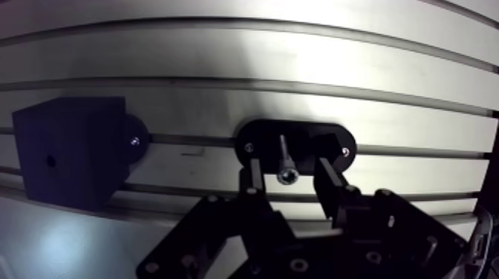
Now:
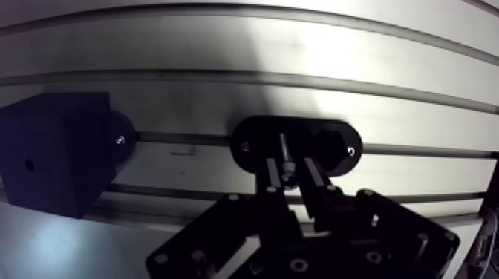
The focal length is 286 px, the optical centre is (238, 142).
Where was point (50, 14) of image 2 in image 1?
[69, 24]
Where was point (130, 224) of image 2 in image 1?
[141, 221]
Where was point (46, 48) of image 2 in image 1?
[65, 55]
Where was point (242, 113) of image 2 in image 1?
[247, 117]
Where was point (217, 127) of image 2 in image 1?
[223, 130]
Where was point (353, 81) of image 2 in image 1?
[348, 87]
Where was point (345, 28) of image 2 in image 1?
[340, 39]
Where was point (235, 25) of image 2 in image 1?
[241, 37]
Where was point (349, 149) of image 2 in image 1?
[344, 150]
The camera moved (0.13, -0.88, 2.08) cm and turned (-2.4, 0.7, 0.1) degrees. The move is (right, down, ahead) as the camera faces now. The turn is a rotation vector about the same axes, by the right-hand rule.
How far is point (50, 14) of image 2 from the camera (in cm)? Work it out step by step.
Match in image 1: (69, 24)
Lens distortion: too large to triangulate
Depth ~ 18.5 cm
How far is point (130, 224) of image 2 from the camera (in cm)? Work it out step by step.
Match in image 1: (141, 221)
Lens distortion: too large to triangulate
Depth ~ 24.1 cm
